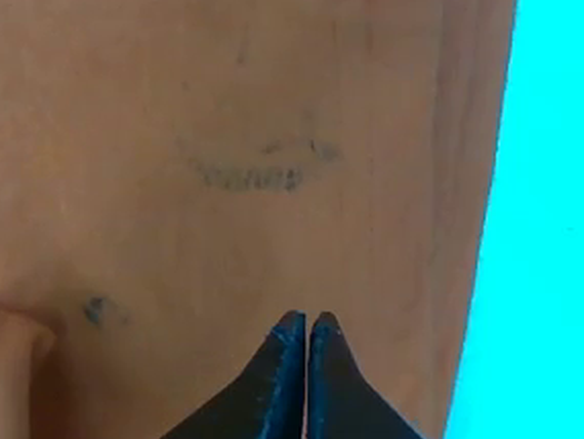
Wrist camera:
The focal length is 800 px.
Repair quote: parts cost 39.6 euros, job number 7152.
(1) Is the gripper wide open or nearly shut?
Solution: The gripper is nearly shut, with only a thin gap between its tips.
(2) Range to pixel <7, 349> (mm)? A rough figure will do. Return JSON.
Solution: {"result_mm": 163}
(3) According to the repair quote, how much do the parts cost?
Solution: 39.6 euros
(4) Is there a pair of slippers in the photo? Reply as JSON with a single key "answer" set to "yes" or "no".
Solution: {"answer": "no"}
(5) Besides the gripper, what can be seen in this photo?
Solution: There is a brown surface with dark marks on it, a bright cyan area on the right, and a tan, rounded object at the lower left.
(6) i need the depth for the point @ <87, 105>
(Unit: mm) A rough figure will do. Return JSON.
Solution: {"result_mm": 160}
